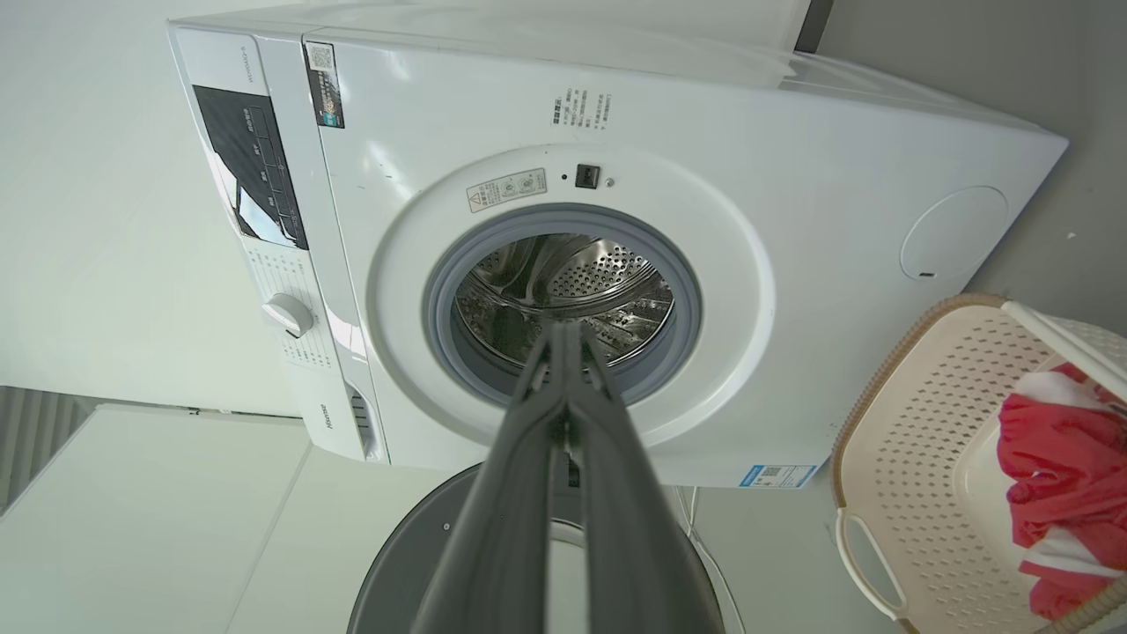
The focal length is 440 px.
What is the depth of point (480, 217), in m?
0.451
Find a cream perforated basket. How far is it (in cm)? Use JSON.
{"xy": [921, 482], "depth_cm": 50.0}
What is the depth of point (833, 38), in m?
0.793
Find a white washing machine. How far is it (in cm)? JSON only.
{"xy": [503, 170], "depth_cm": 41.7}
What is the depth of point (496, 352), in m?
0.670
